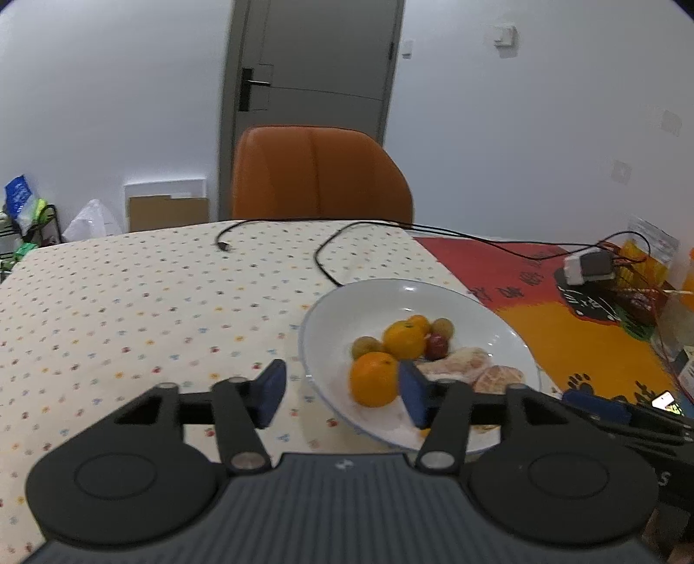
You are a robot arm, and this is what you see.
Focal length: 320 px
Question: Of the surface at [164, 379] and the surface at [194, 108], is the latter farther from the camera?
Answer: yes

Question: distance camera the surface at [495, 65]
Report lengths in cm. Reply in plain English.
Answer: The depth is 83.6 centimeters.

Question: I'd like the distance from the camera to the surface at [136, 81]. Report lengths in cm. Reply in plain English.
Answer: About 109.4 centimeters.

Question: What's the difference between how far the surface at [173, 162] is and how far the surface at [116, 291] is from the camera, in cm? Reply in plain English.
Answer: Approximately 109.1 centimeters.

